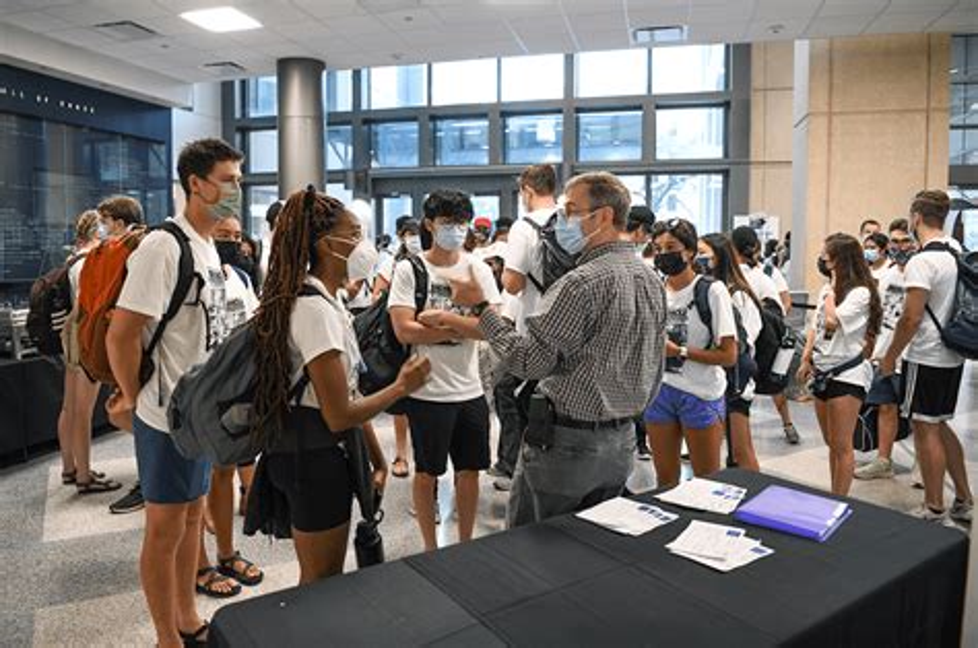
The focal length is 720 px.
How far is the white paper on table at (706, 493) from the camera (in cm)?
184.2
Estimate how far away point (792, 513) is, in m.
1.701
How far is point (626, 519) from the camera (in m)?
1.701
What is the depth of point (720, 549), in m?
1.535
